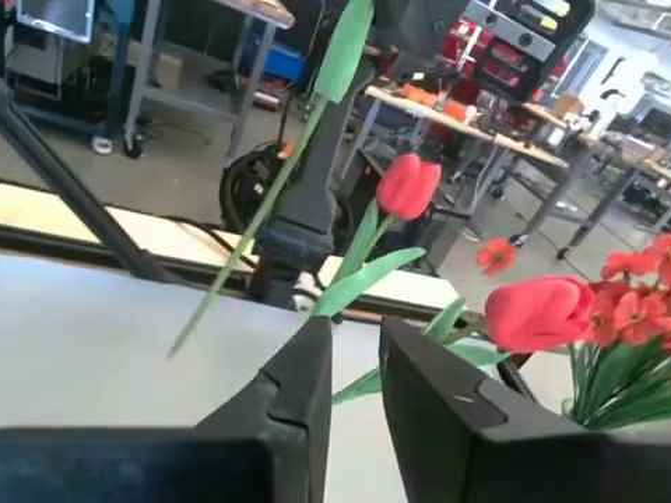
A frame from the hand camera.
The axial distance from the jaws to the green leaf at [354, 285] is 19.2 centimetres.
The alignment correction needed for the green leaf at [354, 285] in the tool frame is 1.9 centimetres right and 7.6 centimetres down.
